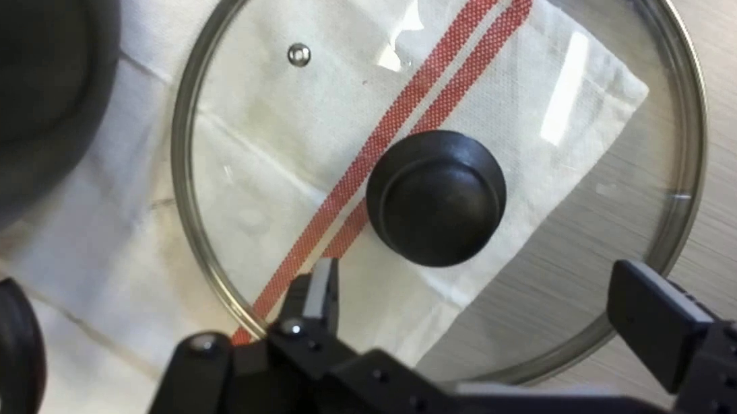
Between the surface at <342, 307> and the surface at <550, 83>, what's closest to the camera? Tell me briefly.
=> The surface at <550, 83> is in front.
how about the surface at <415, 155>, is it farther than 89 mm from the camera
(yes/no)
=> yes
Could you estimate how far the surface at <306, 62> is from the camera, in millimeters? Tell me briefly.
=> I'd estimate 232 mm.
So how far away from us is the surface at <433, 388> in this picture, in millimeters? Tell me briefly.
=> Roughly 87 mm from the viewpoint.
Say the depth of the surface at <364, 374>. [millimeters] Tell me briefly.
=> Around 91 mm.
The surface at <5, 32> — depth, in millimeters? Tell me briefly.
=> Roughly 150 mm from the viewpoint.
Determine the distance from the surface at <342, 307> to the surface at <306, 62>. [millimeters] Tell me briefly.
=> It comes to 126 mm.
